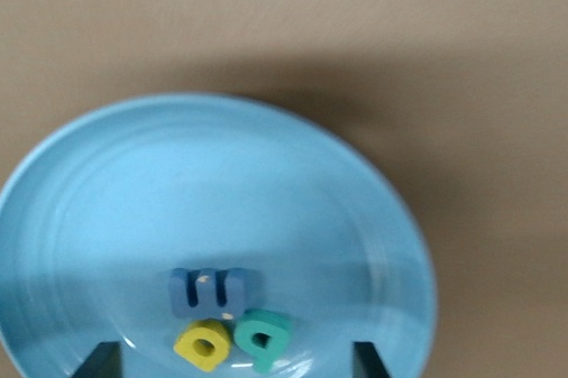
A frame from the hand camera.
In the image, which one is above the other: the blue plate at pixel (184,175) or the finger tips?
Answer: The blue plate at pixel (184,175)
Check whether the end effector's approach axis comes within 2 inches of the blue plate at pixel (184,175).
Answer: No
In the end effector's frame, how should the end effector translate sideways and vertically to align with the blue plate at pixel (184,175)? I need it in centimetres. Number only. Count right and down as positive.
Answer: [-2.5, -6.7]
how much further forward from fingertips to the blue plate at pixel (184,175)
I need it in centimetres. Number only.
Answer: 3.2
